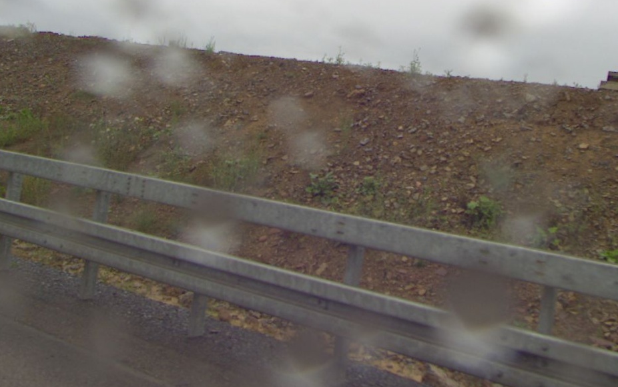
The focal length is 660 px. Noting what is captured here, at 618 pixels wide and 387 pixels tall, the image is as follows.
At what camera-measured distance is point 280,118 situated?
47.8ft

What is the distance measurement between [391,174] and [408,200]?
1.04m

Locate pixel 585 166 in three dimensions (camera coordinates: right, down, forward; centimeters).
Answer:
(462, -43, 1075)

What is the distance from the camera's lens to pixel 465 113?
13.1 meters

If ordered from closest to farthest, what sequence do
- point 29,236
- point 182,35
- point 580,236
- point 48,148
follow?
point 29,236, point 580,236, point 48,148, point 182,35

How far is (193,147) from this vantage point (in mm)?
14589

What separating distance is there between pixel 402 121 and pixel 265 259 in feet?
15.2

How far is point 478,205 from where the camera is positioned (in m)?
10.4

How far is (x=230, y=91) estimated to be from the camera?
1632 cm

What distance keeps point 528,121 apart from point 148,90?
994cm

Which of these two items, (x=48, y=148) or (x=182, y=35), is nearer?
(x=48, y=148)

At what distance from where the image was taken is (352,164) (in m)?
12.4

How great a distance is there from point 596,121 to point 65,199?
10239 millimetres

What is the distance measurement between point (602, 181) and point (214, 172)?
6.69m

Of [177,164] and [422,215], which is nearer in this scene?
[422,215]

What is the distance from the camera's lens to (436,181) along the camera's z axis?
37.3 feet

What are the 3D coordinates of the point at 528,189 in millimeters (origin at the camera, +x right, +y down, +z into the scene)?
(3605, -62, 10637)

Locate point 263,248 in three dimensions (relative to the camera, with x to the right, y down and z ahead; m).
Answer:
(-0.74, 0.87, 10.88)

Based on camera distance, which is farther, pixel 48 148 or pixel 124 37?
pixel 124 37

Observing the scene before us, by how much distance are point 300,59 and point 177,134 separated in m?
4.39

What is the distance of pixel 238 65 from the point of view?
17.6 metres

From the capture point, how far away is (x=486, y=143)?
11851 mm

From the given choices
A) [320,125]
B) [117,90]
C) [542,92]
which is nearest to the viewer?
[542,92]
